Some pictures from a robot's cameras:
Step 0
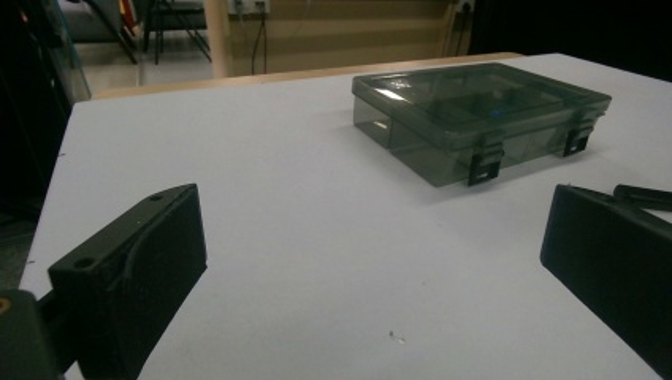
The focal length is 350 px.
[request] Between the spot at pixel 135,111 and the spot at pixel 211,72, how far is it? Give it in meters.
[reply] 2.596 m.
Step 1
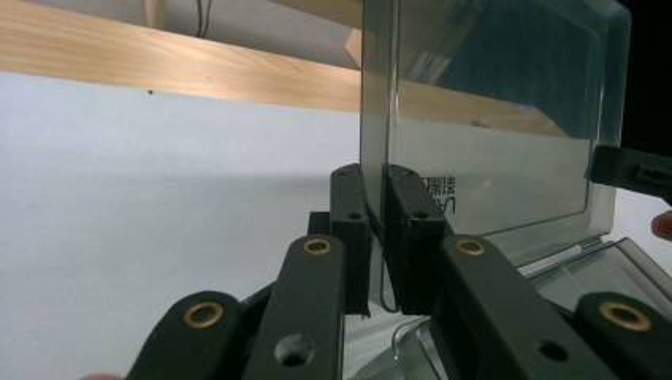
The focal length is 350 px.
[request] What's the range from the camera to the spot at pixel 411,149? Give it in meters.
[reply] 0.140 m.
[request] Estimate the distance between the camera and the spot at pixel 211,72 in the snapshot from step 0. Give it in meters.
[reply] 2.675 m.
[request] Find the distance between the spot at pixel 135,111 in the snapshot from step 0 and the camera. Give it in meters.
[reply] 0.343 m.
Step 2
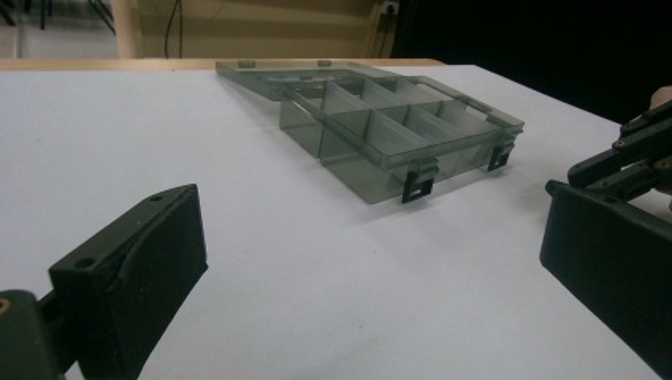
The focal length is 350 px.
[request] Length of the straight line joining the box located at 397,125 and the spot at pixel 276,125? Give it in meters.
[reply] 0.113 m.
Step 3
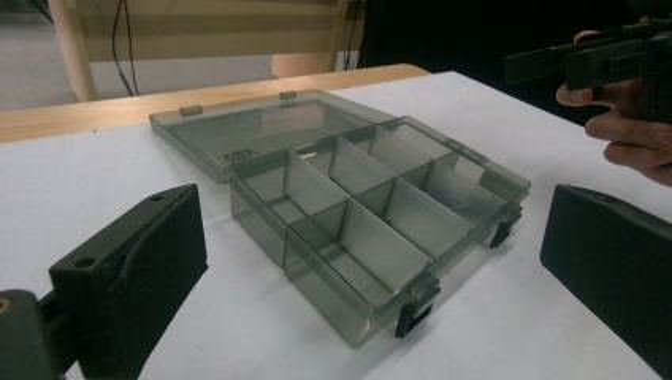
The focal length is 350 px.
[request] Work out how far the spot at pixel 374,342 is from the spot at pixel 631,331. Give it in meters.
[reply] 0.131 m.
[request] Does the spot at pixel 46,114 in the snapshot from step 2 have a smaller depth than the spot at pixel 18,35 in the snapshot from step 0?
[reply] Yes.
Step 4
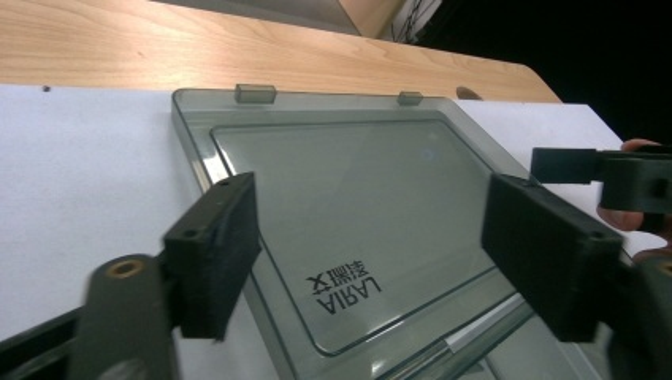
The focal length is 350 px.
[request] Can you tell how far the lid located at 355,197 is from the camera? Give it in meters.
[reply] 0.169 m.
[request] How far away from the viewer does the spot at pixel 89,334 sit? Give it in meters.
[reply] 0.049 m.
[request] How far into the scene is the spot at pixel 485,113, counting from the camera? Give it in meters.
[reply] 0.313 m.
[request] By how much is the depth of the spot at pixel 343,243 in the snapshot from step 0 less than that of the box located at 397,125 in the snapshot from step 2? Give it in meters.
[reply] 0.058 m.
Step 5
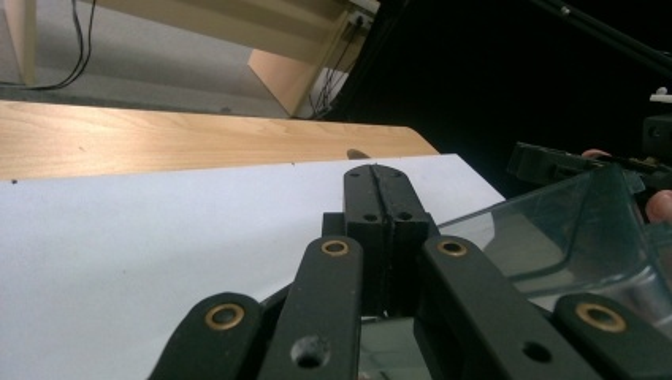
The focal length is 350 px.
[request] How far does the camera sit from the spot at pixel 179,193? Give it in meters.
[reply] 0.235 m.
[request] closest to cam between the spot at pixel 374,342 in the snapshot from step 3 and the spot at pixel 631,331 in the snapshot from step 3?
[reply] The spot at pixel 631,331 in the snapshot from step 3.
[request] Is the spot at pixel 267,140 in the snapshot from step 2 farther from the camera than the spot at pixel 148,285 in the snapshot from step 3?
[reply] Yes.
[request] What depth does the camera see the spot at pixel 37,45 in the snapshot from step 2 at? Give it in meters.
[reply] 2.151 m.
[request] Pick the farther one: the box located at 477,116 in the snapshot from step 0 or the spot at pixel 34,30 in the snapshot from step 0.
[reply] The spot at pixel 34,30 in the snapshot from step 0.
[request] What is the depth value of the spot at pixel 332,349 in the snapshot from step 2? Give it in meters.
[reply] 0.148 m.
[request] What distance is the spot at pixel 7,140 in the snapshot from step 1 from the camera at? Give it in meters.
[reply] 0.123 m.
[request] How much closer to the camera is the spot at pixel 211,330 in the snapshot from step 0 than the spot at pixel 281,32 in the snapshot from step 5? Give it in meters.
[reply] 1.396 m.
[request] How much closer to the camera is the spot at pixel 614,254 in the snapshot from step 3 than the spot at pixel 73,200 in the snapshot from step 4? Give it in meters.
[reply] 0.039 m.
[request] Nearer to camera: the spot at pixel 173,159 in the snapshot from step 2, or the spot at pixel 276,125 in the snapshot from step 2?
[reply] The spot at pixel 173,159 in the snapshot from step 2.
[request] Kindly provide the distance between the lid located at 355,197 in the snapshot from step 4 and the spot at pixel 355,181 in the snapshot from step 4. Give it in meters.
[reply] 0.011 m.
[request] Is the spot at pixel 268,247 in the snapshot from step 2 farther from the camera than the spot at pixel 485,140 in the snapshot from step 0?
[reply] No.
